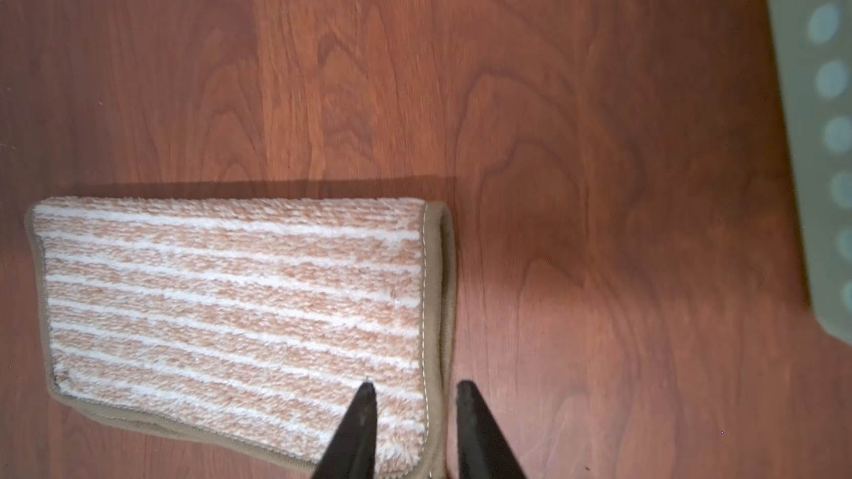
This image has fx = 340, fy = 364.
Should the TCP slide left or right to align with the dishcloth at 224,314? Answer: left
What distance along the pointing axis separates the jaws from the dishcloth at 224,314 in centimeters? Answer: 7.6cm
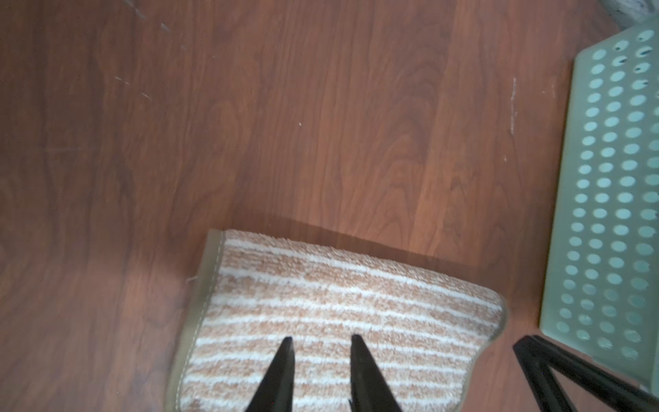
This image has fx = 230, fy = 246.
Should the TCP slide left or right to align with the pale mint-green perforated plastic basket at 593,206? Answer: right
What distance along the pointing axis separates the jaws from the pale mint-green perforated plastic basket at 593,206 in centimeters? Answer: 14.9cm
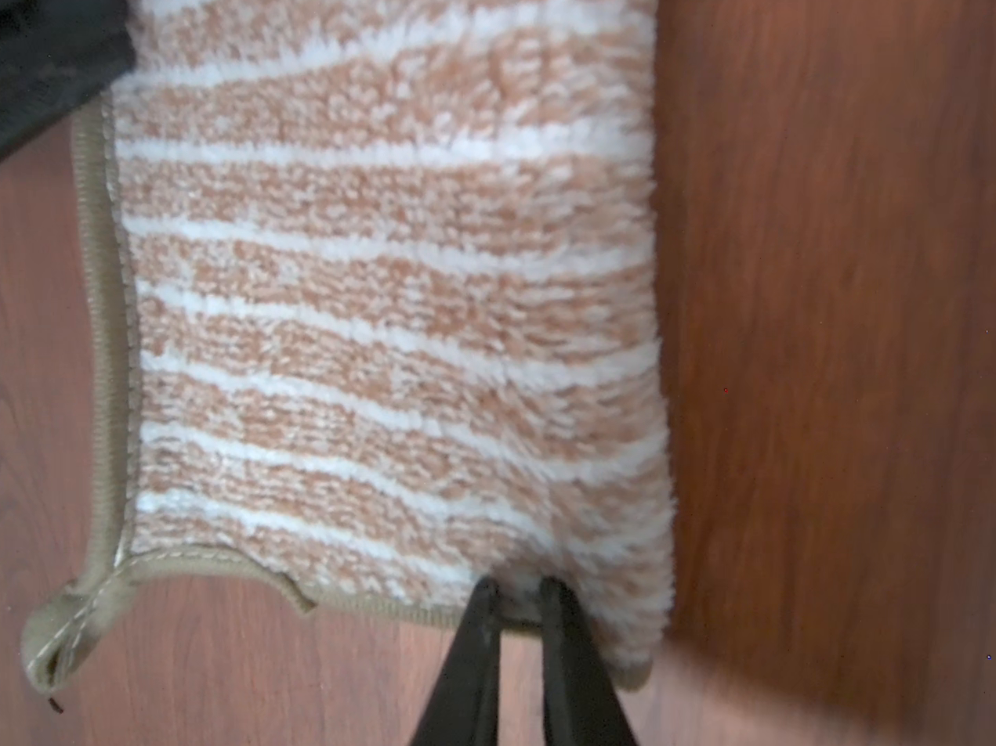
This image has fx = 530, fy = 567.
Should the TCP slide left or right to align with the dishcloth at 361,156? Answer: left
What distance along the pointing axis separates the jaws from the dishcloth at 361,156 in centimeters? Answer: 2.5cm
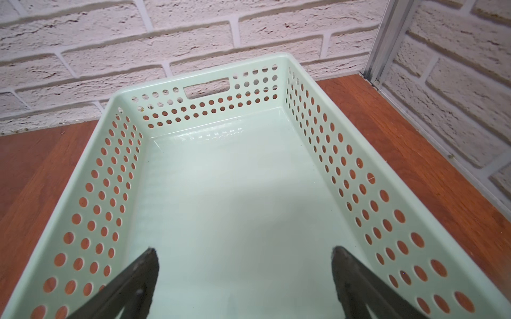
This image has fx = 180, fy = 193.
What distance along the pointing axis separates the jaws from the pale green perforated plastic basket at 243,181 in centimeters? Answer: 13.5cm
